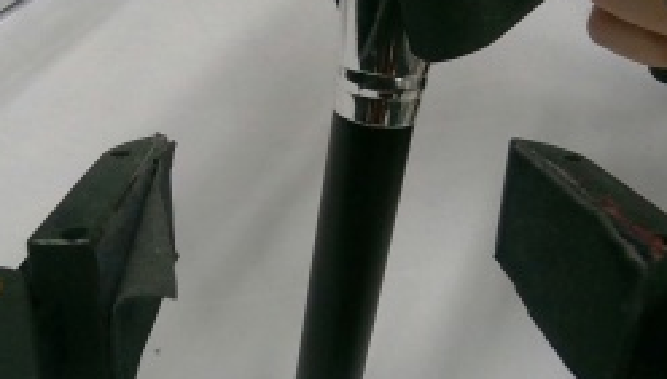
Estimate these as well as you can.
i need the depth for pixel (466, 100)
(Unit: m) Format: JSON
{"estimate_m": 0.277}
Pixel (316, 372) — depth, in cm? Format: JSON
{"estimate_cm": 13.9}
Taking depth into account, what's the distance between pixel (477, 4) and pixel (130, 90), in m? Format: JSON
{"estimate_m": 0.185}
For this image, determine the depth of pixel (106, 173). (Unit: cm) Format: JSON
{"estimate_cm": 8.4}
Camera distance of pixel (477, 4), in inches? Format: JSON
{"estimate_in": 3.8}
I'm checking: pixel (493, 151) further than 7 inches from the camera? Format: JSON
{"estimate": true}
